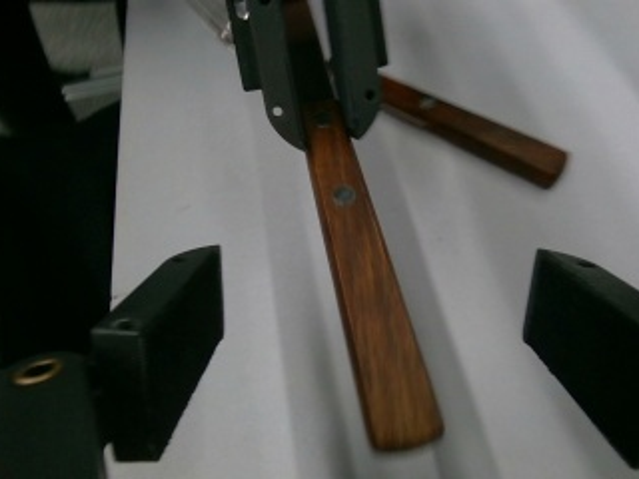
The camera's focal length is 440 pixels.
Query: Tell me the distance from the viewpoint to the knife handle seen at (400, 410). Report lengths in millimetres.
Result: 88 millimetres
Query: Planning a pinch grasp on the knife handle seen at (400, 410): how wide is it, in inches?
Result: 0.6 inches
